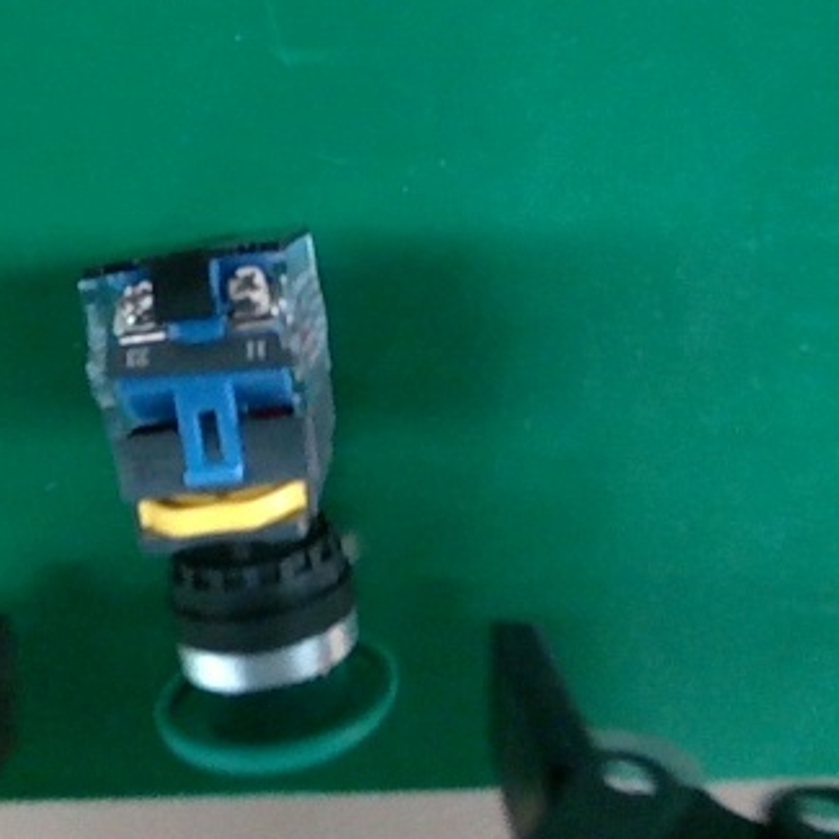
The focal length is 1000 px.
### from the fingertips, is the green-capped button @ (212, 427) under 2.2 centimeters away
Answer yes or no.
no

